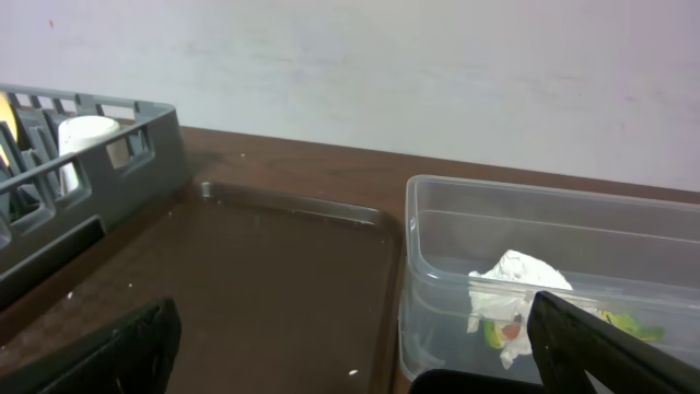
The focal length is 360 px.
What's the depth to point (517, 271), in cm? 30.2 cm
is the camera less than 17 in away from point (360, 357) yes
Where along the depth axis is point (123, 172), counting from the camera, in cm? 38.8 cm
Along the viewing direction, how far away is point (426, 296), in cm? 22.9 cm
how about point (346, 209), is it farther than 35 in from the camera no
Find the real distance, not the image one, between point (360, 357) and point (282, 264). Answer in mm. 125 mm
